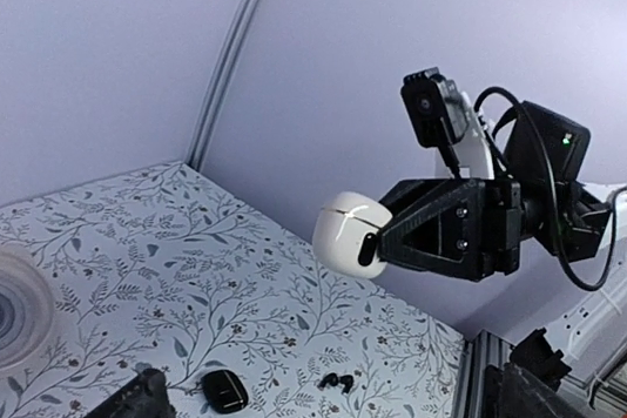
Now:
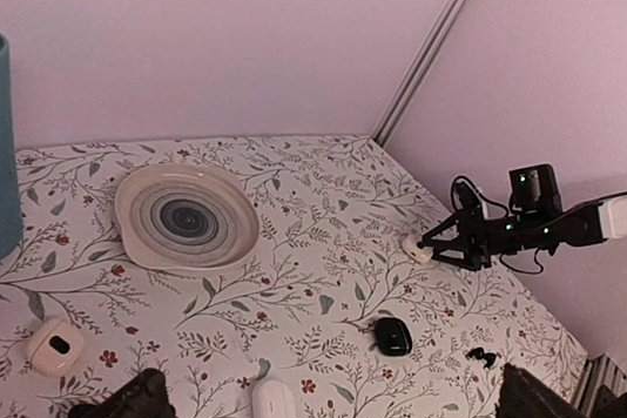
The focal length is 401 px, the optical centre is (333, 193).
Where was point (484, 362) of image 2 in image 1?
[341, 387]
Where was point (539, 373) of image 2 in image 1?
[413, 377]
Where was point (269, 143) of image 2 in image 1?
[68, 198]
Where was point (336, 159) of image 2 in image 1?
[144, 197]
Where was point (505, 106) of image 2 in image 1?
[315, 100]
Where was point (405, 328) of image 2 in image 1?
[235, 378]
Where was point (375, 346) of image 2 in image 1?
[207, 407]
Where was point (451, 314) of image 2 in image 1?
[292, 343]
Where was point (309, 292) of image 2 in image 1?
[123, 364]
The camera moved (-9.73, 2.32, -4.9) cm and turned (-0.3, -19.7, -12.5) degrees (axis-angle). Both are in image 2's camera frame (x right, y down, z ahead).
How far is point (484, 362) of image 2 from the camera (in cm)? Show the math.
Same point in image 1: (341, 387)
Lens distortion: too large to triangulate
Estimated depth ≈ 51.3 cm
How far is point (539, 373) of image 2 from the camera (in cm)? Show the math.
Same point in image 1: (413, 377)
Lens distortion: too large to triangulate
Estimated depth ≈ 53.7 cm
